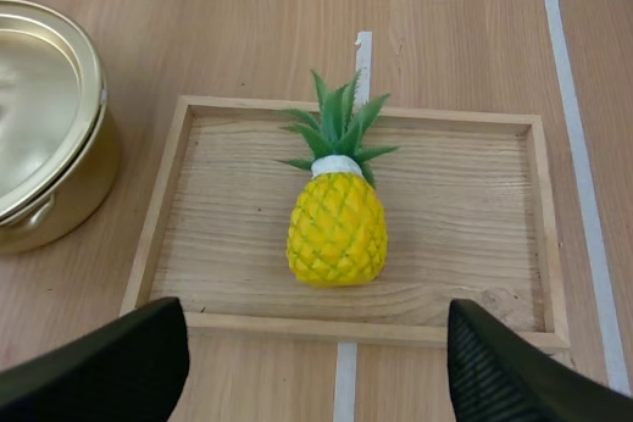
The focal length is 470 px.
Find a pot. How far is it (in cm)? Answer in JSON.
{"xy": [48, 153], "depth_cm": 26.5}
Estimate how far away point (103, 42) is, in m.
0.389
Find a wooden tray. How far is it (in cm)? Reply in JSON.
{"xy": [462, 189], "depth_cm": 32.8}
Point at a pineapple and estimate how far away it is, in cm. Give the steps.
Position in the image: (338, 240)
Opposite edges: (337, 286), (341, 87)
Apparent size = √((341 - 337)² + (286 - 87)²) = 199 px
True size ≈ 11.4 cm
Depth = focal length · true size / apparent size = 470 · 11.4 / 199 = 26.9 cm
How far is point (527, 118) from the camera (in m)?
0.336
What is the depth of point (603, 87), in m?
0.379
